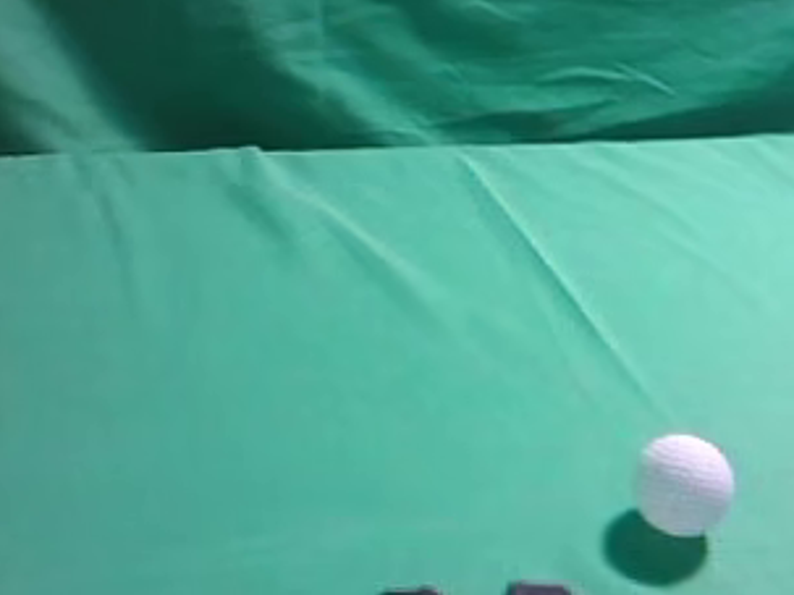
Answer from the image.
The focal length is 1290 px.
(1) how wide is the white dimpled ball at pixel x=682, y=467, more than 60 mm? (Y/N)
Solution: N
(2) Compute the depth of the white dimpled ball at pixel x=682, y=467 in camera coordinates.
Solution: 49.6 cm
